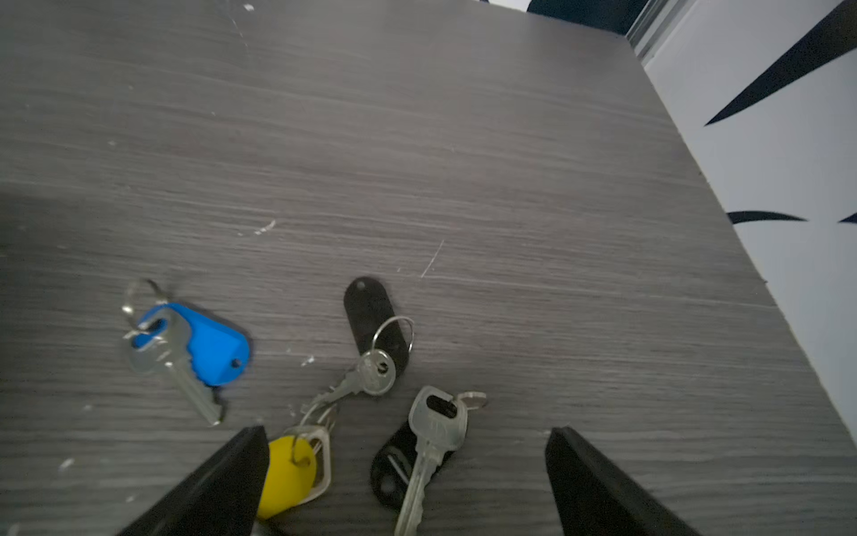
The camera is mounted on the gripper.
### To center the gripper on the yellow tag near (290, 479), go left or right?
left

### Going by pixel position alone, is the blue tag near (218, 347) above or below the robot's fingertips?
above

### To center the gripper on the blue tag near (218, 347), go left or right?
left

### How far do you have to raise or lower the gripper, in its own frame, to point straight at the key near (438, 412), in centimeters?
2.4 down

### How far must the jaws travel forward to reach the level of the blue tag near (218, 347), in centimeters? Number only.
4.0

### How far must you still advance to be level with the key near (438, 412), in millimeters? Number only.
30

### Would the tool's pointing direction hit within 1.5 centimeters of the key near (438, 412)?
no

